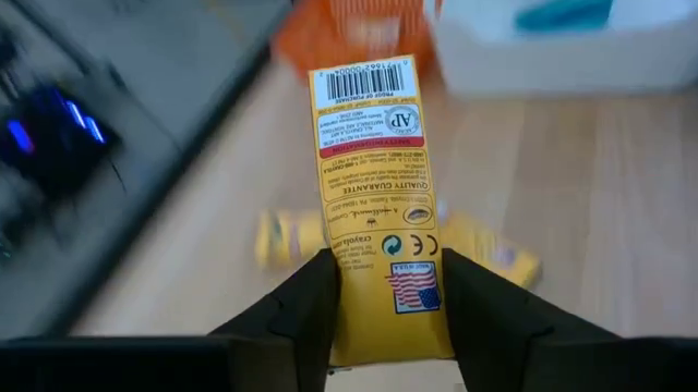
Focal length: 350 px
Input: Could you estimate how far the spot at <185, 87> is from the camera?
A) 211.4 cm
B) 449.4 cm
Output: A) 211.4 cm
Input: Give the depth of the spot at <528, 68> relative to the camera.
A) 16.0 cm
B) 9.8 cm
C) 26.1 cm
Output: C) 26.1 cm
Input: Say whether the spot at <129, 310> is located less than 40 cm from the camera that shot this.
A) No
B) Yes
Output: B) Yes
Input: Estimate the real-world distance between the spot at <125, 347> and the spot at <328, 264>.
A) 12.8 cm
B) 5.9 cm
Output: B) 5.9 cm
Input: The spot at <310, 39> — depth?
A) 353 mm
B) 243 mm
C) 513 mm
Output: A) 353 mm
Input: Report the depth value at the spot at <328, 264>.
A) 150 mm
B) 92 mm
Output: B) 92 mm
